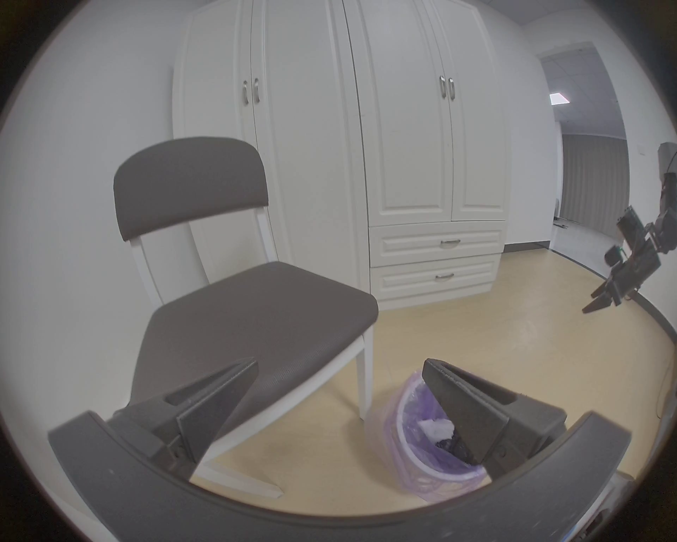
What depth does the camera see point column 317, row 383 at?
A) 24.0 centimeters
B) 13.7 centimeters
A)
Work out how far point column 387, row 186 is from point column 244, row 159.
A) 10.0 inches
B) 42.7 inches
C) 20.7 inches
C)
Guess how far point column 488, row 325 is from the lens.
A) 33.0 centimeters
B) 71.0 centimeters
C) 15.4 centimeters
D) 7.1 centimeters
B)
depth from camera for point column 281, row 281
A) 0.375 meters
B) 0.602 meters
A)
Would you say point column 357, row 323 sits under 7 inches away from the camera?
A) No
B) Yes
A)
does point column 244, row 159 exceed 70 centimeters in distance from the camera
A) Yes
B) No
B)
